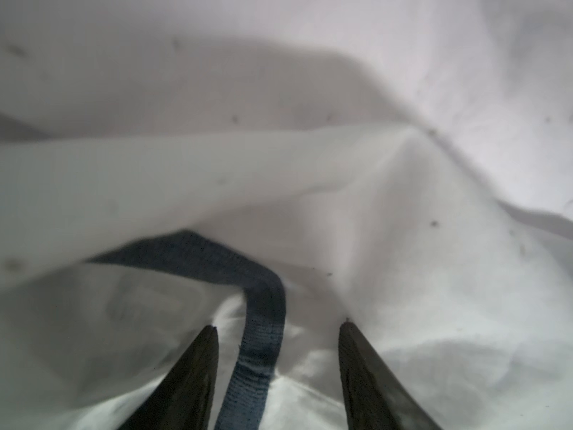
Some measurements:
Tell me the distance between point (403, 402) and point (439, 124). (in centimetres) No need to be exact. 9
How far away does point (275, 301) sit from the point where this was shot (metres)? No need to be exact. 0.11
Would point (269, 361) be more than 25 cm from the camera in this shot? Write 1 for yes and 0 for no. 0
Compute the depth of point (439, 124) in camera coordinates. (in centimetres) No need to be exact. 10
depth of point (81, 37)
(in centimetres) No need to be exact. 6
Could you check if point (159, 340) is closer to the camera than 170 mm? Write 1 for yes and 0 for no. 1
